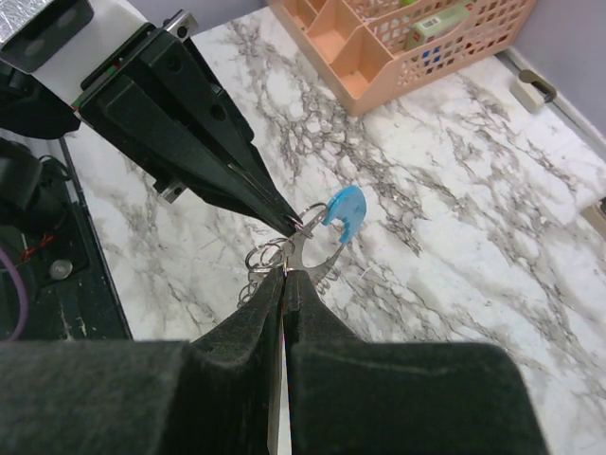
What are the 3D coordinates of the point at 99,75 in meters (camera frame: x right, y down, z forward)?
(-0.103, -0.077, 0.186)

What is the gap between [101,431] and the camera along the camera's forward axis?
0.029m

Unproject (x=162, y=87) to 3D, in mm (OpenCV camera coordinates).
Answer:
(-74, -73, 192)

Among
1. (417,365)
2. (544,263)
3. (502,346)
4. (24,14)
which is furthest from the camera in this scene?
(544,263)

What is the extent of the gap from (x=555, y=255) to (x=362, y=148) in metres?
0.304

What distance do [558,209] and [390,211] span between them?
23.6 cm

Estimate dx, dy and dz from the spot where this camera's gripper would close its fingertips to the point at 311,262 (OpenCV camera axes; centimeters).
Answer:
(1.7, 2.6, 35.3)

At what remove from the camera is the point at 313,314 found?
0.096 metres

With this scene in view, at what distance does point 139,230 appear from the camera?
1.736ft

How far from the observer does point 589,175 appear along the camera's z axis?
1.771 ft

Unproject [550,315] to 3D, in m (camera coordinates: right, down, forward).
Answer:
(0.309, 0.108, 0.464)

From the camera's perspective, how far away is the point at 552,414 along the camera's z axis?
42.1cm

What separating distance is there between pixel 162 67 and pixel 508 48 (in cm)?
66.6

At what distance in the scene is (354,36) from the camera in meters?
0.556

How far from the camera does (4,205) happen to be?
422 mm

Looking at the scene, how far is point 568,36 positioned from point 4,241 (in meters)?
0.882

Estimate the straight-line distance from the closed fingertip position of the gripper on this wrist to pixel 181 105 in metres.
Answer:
0.113

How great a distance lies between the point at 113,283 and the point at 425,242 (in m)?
0.429

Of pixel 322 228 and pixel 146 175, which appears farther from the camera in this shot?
pixel 146 175

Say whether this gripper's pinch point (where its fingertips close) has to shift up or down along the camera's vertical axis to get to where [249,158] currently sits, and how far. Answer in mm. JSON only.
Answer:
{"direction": "up", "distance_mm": 59}

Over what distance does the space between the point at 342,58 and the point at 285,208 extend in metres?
0.450

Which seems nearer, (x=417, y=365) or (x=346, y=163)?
(x=417, y=365)

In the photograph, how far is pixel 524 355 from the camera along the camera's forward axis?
446 mm

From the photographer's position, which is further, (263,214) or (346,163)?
(346,163)

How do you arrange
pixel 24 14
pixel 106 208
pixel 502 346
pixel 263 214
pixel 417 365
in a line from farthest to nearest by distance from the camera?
pixel 106 208 > pixel 502 346 > pixel 263 214 > pixel 24 14 > pixel 417 365

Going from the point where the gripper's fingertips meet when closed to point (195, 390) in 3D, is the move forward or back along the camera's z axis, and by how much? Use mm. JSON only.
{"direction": "back", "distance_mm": 115}

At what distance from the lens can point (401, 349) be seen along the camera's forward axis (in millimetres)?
34
